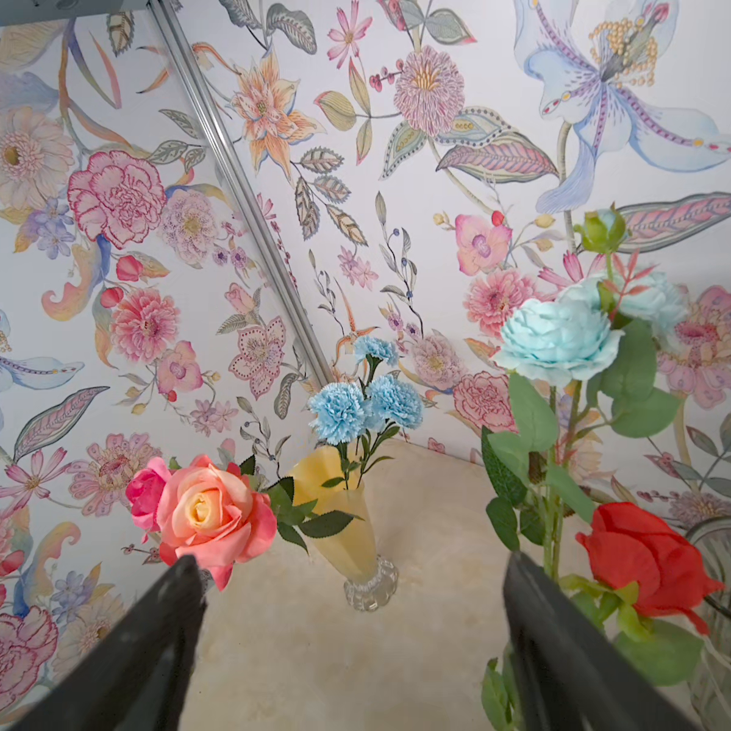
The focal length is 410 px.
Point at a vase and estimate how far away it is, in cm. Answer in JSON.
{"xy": [366, 569], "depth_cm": 65.5}
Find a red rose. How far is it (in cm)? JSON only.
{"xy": [634, 546], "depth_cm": 26.9}
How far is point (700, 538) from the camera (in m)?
0.364
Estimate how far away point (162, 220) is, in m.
0.792
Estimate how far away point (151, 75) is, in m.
0.765
